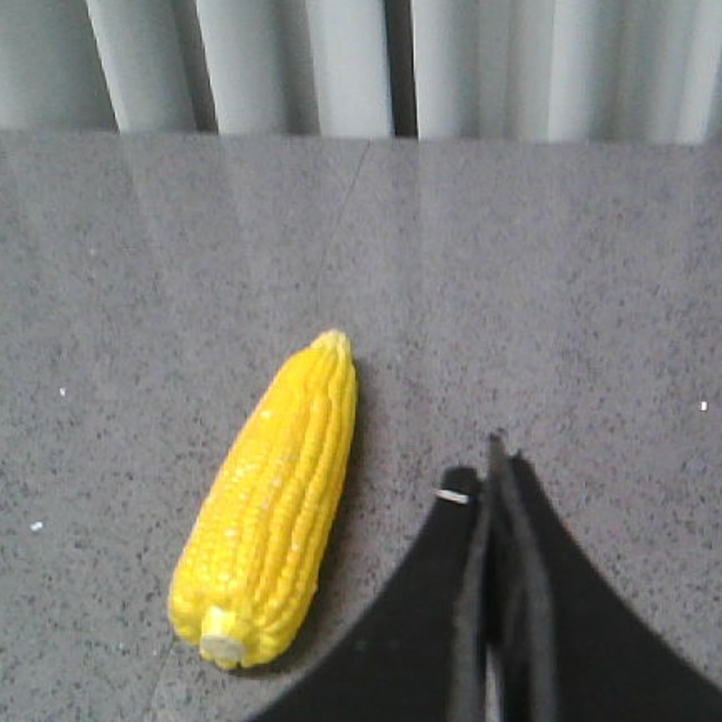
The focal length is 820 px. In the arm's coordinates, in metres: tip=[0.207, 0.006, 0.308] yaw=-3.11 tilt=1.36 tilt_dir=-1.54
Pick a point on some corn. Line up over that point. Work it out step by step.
Corn: at (245, 572)
Spot straight below the gripper: below the image
Gap right in the image ≈ -0.092 m
Gap up in the image ≈ 0.112 m
Image right, in the arm's axes = (cos(yaw), sin(yaw)) = (cos(-3.11), sin(-3.11)) = (-1.000, -0.032)
Image up, in the arm's axes = (-sin(yaw), cos(yaw)) = (0.032, -1.000)
Move = gap right × image right + gap up × image up = -0.092 × (-1.000, -0.032) + 0.112 × (0.032, -1.000) = (0.096, -0.109) m
New position = tip + move = (0.207, 0.006) + (0.096, -0.109) = (0.303, -0.103) m
Length of the move = √(0.096² + (-0.109)²) = 0.145 m
Lined up to begin with (within 0.02 m)? 0.145 ≥ 0.02, so no
